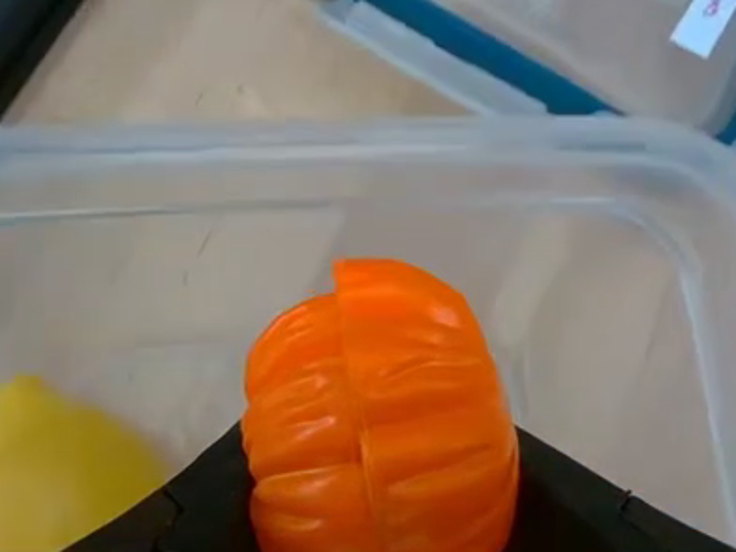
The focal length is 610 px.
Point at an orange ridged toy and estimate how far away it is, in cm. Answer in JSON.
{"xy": [383, 460], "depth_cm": 7.2}
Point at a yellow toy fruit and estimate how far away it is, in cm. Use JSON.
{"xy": [53, 485], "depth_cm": 11.3}
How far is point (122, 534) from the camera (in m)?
0.063
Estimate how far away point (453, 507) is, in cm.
7.4
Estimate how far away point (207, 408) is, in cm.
15.6
